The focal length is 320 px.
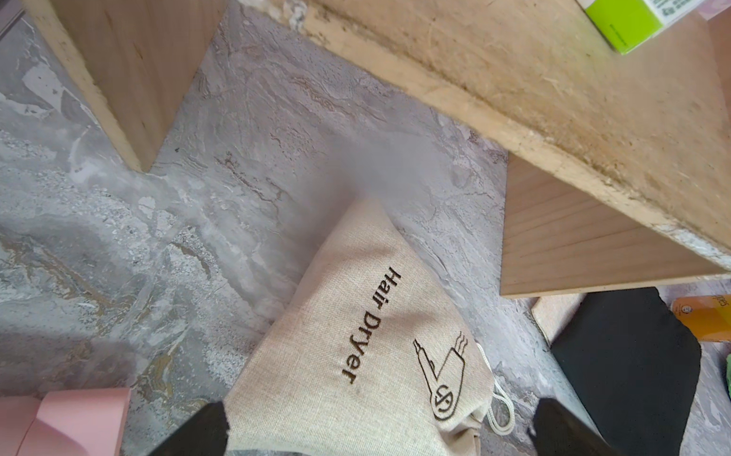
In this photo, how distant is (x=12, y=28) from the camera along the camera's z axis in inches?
10.11

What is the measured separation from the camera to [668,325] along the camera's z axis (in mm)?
460

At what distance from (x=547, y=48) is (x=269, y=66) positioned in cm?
27.1

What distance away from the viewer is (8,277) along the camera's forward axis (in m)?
0.223

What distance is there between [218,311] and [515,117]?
24.8 cm

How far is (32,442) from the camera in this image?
173 millimetres

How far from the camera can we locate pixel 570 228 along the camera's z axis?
1.019 ft

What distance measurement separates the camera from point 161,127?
26.4cm

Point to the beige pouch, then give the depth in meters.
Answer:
(374, 349), 0.221 meters

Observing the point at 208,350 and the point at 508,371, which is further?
the point at 508,371

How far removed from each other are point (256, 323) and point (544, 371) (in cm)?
33.5

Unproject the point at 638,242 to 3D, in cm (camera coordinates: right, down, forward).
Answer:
(22.1, 1.1, 24.6)

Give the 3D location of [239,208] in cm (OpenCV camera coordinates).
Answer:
(-11.0, -1.6, 28.8)

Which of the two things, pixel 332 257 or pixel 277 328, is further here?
pixel 332 257

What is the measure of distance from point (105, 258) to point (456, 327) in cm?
27.8

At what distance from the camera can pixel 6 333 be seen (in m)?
0.216

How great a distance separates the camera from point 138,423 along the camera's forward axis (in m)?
0.228
